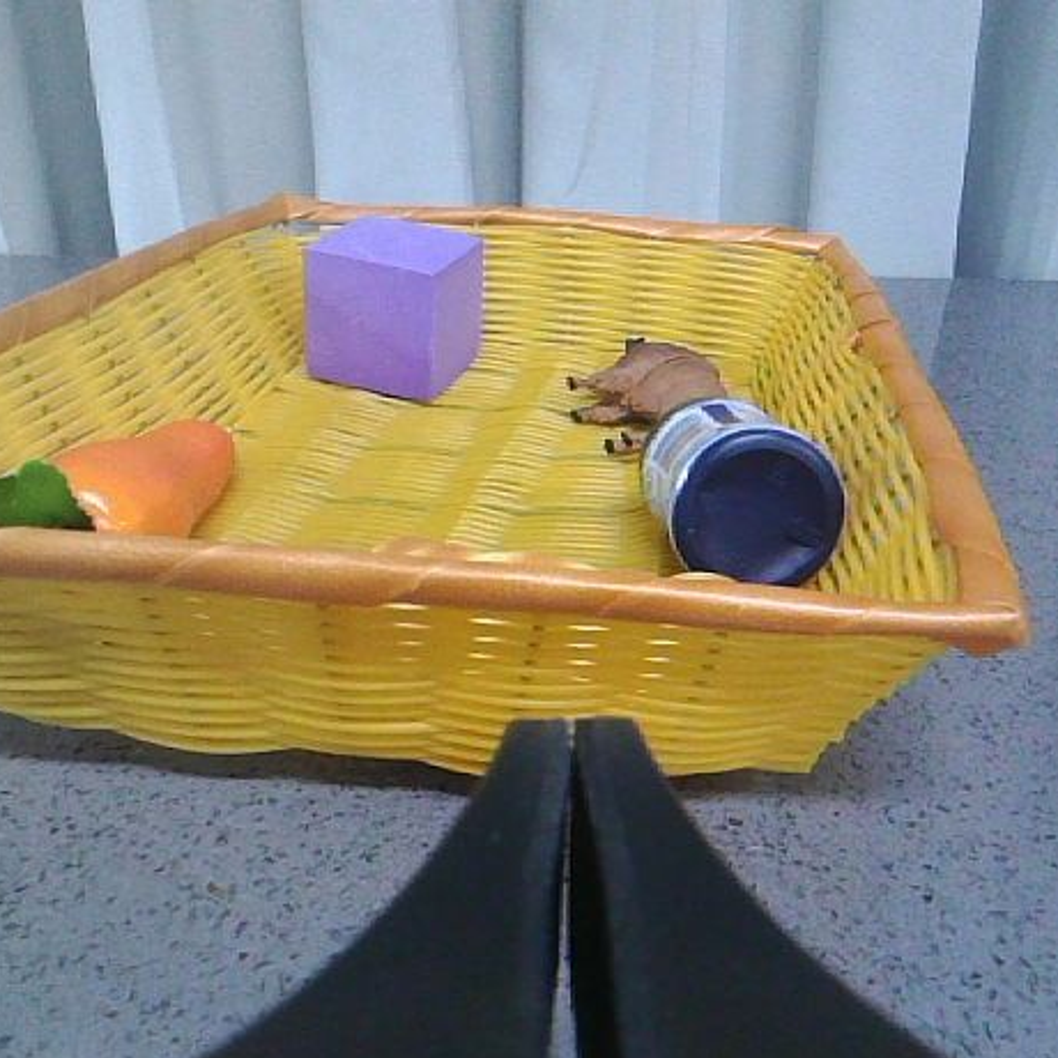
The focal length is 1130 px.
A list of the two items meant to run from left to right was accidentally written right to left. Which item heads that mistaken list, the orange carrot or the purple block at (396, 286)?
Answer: the purple block
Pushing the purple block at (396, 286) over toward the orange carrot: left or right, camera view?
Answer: left
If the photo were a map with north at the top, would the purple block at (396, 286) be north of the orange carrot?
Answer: yes
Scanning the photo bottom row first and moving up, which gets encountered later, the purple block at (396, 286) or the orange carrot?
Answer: the purple block
